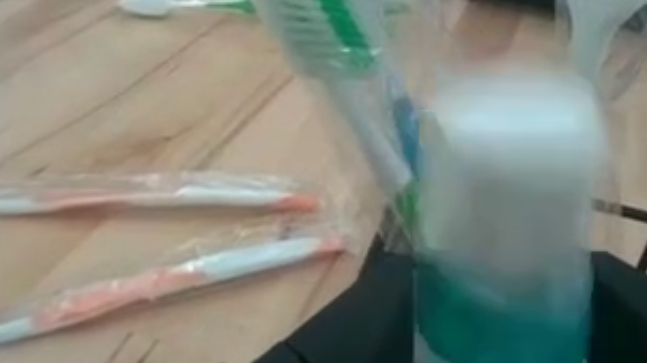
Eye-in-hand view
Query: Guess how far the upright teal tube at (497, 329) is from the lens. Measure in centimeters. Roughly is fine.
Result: 9 cm
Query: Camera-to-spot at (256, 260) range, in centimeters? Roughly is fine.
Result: 29 cm
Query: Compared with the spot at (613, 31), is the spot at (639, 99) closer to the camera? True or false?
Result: False
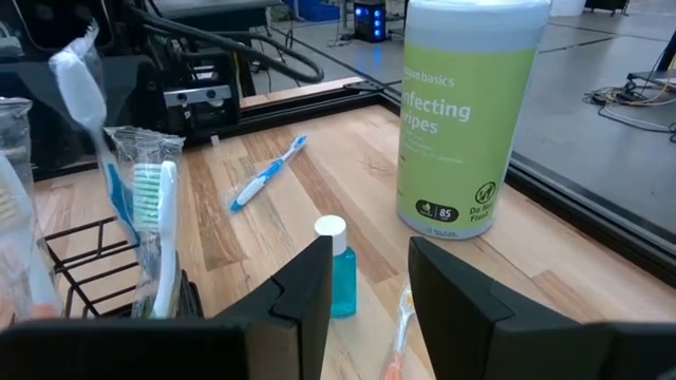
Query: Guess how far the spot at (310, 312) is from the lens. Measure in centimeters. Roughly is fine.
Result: 7 cm
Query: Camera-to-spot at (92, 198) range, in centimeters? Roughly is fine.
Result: 44 cm
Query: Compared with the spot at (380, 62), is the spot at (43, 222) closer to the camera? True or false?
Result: True
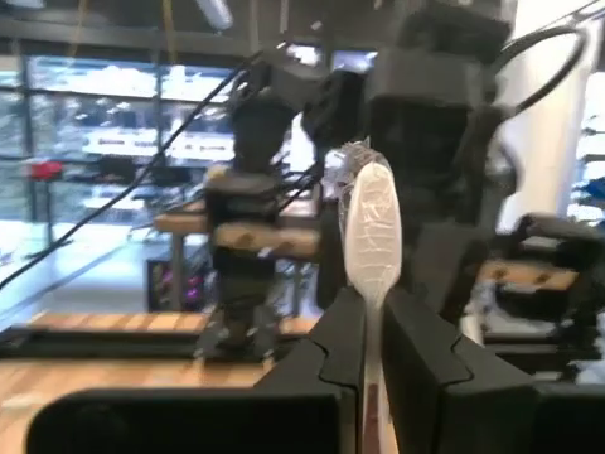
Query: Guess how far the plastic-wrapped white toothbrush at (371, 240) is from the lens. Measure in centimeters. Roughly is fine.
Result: 10 cm
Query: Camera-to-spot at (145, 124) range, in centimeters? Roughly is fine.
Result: 429 cm
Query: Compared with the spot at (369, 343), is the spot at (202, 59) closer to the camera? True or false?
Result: False
